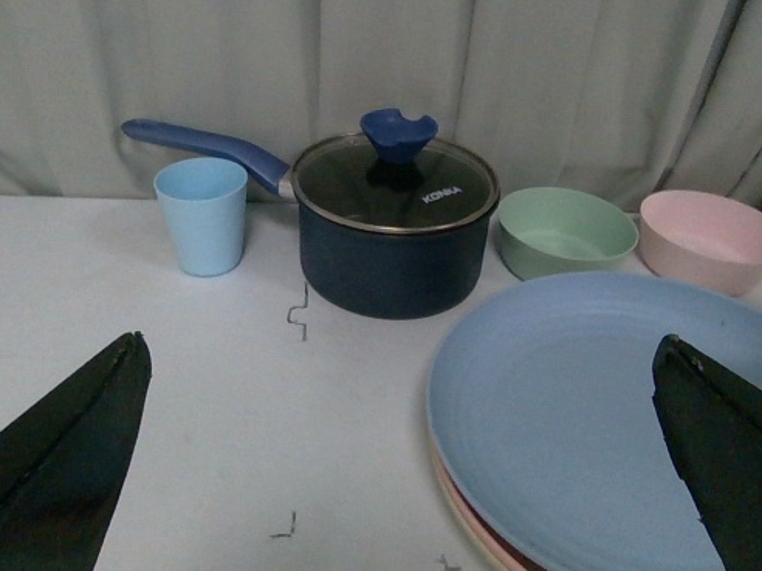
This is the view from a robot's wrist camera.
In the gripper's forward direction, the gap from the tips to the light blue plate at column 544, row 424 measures 0.195 m.
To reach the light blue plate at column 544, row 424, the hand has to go right.
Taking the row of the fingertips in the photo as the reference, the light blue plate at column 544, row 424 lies below it.
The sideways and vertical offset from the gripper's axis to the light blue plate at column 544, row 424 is 0.127 m right and 0.248 m down.
